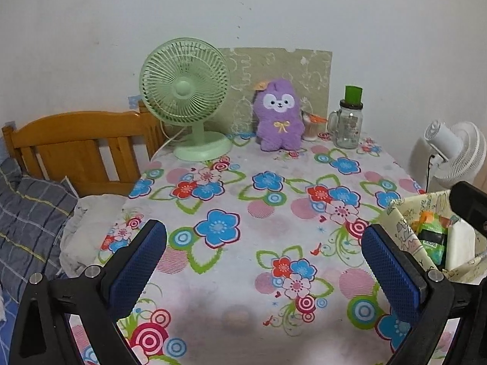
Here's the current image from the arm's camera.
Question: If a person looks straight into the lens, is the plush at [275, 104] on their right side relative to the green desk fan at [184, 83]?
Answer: no

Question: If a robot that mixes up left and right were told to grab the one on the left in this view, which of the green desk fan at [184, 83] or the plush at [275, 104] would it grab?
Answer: the plush

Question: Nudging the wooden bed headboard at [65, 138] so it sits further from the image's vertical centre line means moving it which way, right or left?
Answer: left

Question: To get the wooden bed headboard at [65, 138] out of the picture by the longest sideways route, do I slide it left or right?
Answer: right

